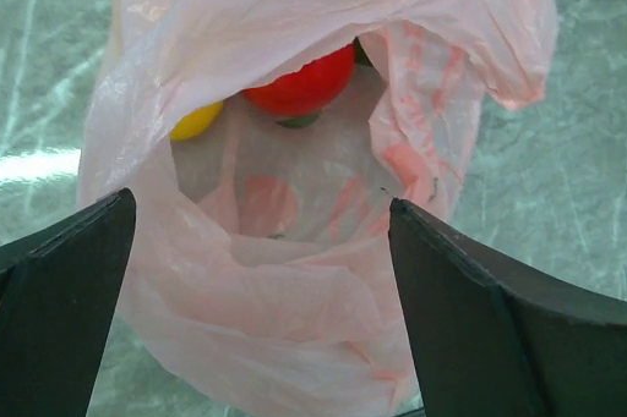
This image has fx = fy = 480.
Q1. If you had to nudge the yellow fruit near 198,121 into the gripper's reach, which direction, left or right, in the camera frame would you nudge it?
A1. right

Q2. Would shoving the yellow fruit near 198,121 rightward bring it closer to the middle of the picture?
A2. yes

